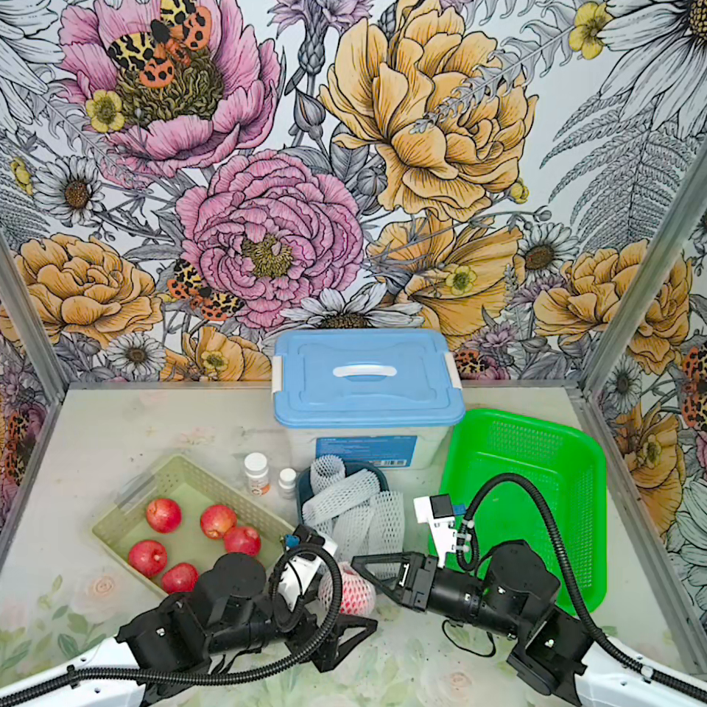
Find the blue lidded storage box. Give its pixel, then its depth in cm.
(387, 398), 97.6 cm
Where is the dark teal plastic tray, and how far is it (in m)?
(304, 486), 1.003 m
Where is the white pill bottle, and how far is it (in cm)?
(255, 463), 101.7 cm
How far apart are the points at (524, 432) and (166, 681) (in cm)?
79.4
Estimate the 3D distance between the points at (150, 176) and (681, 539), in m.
1.11
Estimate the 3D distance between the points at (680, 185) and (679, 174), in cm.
1.9
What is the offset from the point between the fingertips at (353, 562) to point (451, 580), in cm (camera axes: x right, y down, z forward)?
11.0, 0.9, -5.5
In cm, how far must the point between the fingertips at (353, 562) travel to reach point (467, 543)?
14.4
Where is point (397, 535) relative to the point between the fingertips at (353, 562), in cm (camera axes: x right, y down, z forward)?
8.6, -0.2, 17.7
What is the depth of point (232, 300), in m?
1.12
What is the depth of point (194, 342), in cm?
120.0
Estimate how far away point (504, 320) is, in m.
1.16
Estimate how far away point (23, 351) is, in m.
1.14
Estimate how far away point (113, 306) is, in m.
1.12
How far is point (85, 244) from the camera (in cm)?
102.2
